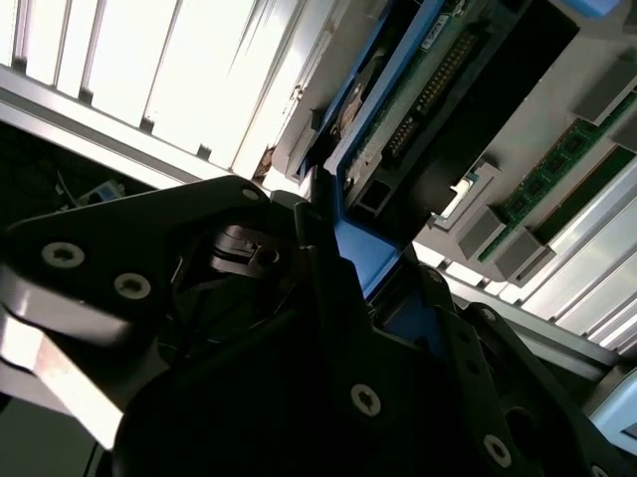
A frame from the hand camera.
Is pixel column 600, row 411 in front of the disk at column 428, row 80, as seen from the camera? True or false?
False
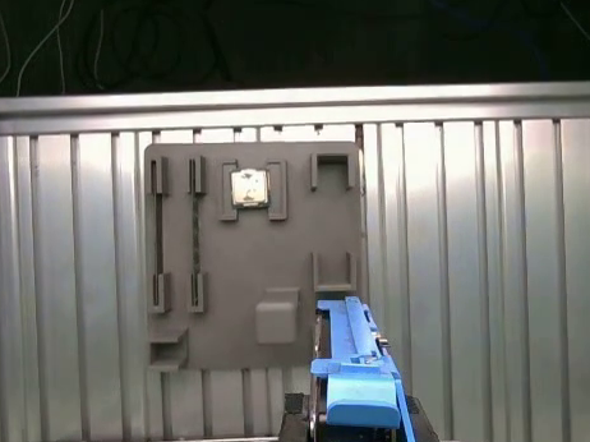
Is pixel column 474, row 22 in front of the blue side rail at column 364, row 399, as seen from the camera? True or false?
False
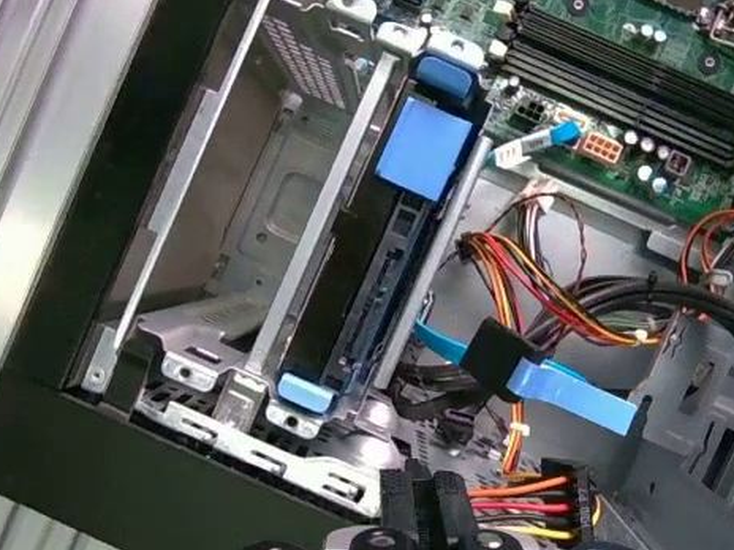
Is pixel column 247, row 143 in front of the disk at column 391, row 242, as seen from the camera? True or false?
False
